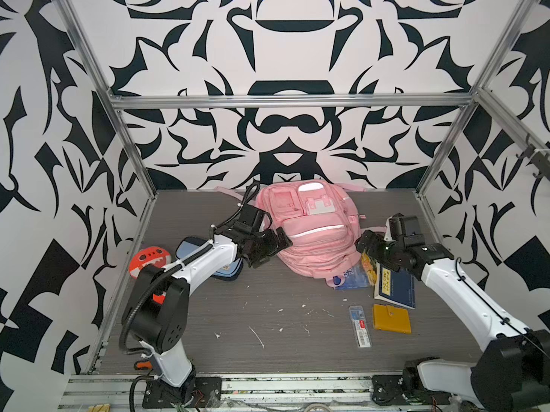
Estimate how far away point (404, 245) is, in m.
0.650
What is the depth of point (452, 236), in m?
1.083
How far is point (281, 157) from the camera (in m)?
1.171
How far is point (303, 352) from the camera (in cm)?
82.2
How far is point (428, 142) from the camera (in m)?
1.112
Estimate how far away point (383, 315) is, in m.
0.875
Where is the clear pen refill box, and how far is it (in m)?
(359, 324), 0.857 m
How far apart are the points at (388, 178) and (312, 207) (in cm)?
41.0
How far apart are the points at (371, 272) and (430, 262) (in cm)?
42.1
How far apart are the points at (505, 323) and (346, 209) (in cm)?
70.7
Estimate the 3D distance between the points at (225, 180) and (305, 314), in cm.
66.2
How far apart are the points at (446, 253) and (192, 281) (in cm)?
51.3
